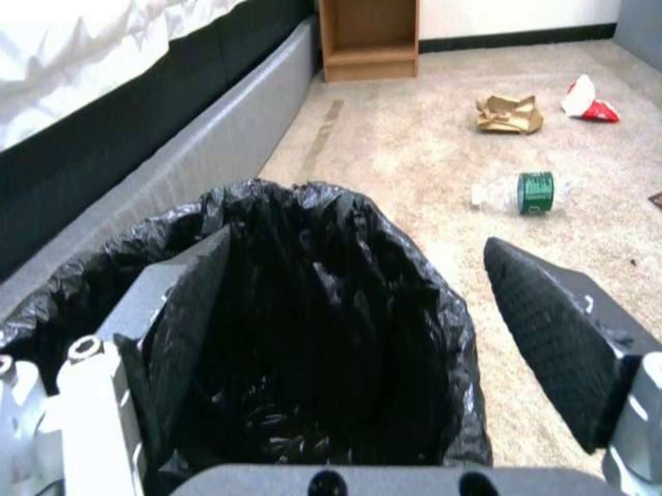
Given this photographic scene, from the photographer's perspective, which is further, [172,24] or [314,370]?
[172,24]

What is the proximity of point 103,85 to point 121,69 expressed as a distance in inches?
1.38

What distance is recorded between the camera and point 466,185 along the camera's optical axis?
31.67 inches

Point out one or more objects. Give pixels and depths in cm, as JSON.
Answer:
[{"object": "bin", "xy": [310, 331], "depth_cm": 29.2}]

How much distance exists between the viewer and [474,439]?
0.126m

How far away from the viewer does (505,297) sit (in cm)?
12.2

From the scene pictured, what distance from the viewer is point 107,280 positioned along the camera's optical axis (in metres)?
0.236

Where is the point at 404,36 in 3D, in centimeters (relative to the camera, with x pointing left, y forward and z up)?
(-35.2, 157.6, 74.5)

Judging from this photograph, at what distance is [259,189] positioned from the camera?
0.870 feet

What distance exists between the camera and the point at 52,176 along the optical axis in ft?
1.362

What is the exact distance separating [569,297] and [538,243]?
0.638 meters

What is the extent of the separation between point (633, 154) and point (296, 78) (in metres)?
0.996

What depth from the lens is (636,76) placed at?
115.5 centimetres

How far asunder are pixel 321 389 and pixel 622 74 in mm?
1482

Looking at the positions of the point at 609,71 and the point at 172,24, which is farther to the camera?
the point at 609,71

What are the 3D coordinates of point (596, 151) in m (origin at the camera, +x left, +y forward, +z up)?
(-0.679, 0.846, 0.182)

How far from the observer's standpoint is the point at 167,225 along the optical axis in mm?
253

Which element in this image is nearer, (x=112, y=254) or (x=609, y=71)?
(x=112, y=254)
